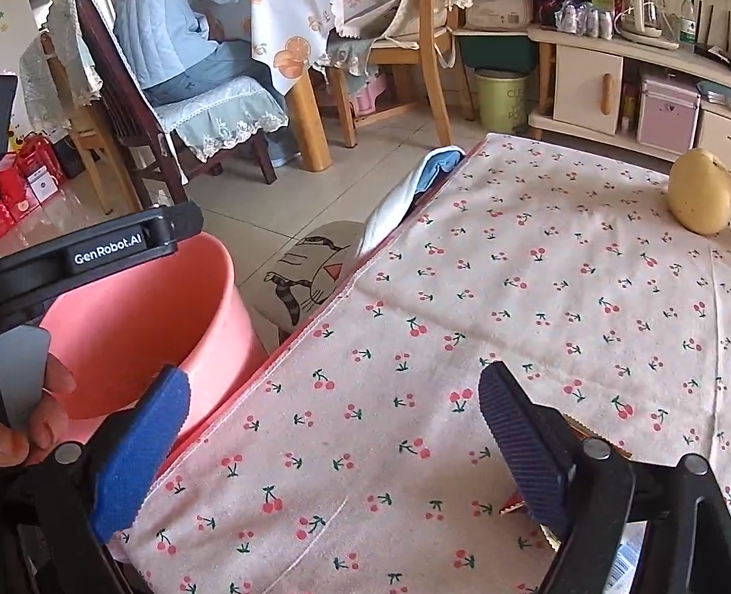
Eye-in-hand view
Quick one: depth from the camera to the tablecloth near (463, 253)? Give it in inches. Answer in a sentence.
From the lens, the tablecloth near (463, 253) is about 12.9in away.

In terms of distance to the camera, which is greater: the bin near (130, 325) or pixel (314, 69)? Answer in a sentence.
Measured from the camera, the farther of the bin near (130, 325) and pixel (314, 69) is pixel (314, 69).

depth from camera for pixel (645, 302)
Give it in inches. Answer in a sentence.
In camera coordinates, pixel (645, 302) has a depth of 10.0in.

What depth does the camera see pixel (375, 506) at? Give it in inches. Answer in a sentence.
From the look of it, pixel (375, 506) is 7.7in from the camera.

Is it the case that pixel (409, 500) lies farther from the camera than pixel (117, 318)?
no

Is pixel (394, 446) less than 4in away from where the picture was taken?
no

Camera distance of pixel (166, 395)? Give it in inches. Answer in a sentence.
In camera coordinates, pixel (166, 395) has a depth of 3.8in.

